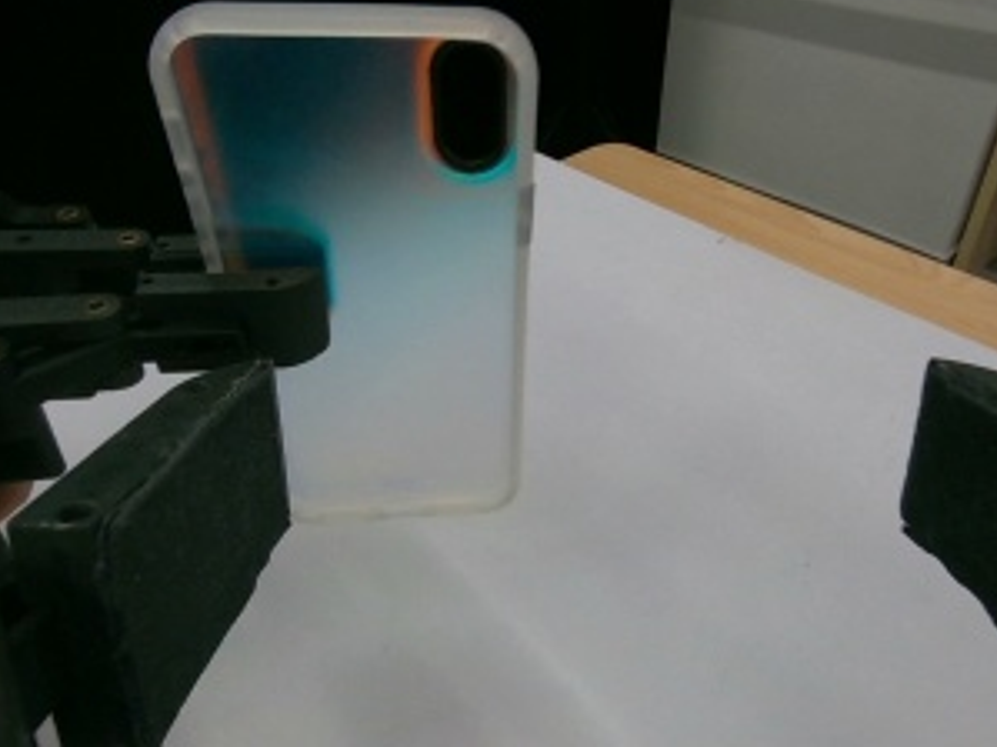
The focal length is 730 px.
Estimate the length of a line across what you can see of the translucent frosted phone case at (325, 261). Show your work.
Real size ≈ 7.5 cm
Edge pixels: (208, 261), (525, 261)
Apparent size = 525 - 208 = 317 px
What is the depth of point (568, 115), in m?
1.557
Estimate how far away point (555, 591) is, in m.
0.270
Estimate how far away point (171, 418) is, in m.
0.073
